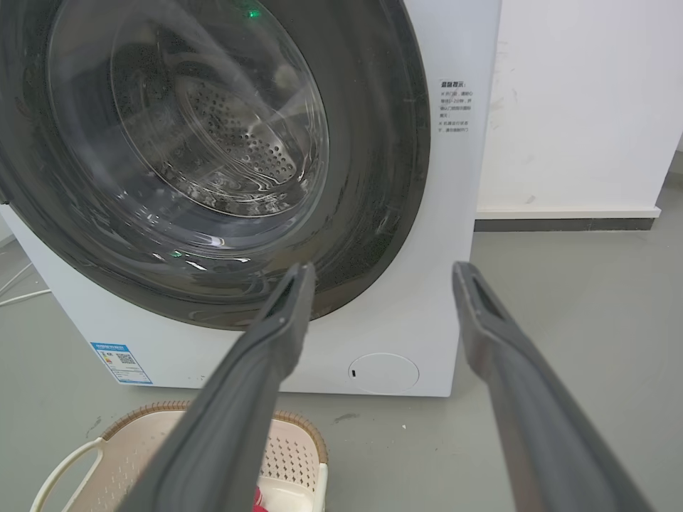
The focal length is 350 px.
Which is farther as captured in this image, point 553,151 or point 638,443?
point 553,151

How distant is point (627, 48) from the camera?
2.355ft

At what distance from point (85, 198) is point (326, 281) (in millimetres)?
304

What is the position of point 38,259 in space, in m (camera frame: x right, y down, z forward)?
(-0.430, 0.005, 0.531)

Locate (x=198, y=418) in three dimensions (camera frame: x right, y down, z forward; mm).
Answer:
(-28, 32, 72)

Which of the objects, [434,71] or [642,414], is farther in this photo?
[642,414]

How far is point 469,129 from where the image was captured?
0.333m

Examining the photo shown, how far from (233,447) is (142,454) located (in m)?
0.558

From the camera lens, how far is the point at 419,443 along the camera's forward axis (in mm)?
546

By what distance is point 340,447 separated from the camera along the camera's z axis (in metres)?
0.564

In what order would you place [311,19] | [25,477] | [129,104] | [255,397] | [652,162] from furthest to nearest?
[652,162] > [25,477] > [129,104] > [311,19] > [255,397]

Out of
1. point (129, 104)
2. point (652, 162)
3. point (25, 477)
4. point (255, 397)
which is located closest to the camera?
point (255, 397)

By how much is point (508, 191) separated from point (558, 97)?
0.871 feet

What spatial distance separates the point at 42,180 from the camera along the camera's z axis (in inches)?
16.75

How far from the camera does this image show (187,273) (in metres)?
0.477

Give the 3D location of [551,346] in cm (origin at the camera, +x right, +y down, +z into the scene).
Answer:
(40.9, 17.8, 65.1)

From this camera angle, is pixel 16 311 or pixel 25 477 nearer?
pixel 25 477

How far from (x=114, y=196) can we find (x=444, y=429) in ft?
1.895

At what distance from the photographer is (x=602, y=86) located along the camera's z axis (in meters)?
0.772

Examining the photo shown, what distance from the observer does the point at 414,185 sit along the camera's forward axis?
0.329 meters

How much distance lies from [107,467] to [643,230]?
1.319m

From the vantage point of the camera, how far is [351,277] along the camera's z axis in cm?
41.5

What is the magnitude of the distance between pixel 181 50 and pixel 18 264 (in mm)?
1210
